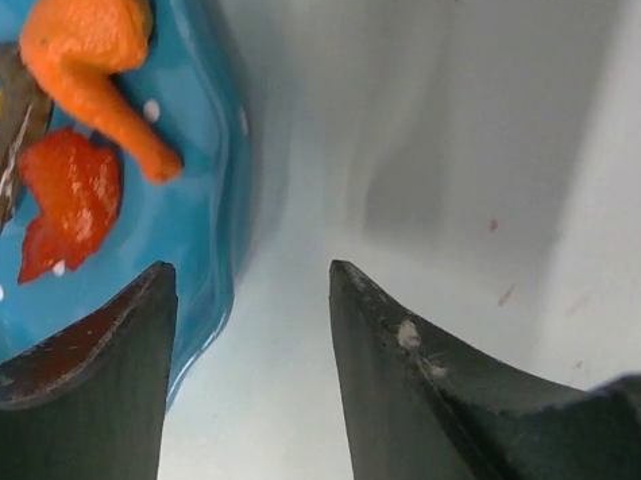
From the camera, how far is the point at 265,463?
7.66 inches

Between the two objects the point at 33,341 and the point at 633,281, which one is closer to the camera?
the point at 633,281

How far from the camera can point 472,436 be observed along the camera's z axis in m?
0.06

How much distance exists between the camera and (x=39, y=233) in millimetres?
200

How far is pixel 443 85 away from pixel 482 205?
0.100 ft

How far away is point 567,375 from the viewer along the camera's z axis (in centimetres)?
14.4

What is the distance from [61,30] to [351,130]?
0.09 meters

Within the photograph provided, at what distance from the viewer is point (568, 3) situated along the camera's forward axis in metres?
0.13

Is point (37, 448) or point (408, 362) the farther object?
point (408, 362)

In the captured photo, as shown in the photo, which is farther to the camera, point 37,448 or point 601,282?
point 601,282

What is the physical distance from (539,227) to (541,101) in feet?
0.09

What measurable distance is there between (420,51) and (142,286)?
0.09 meters

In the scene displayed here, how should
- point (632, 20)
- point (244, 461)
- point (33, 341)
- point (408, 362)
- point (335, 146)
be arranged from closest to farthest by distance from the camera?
point (408, 362) < point (632, 20) < point (335, 146) < point (244, 461) < point (33, 341)

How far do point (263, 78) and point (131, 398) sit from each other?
4.12 inches

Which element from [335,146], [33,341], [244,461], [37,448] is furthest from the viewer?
[33,341]

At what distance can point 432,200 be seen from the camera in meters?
0.15

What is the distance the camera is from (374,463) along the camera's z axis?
0.319 feet

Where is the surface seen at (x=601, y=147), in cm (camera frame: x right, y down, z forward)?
(6.0, -2.0, 13.0)

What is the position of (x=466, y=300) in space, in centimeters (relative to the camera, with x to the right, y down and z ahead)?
(3.6, 1.5, 15.1)

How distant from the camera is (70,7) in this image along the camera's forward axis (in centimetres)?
15.8

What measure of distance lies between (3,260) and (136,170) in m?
0.09

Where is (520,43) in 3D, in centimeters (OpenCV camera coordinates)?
(4.4, -4.4, 13.3)

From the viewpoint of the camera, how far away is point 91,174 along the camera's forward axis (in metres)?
0.18
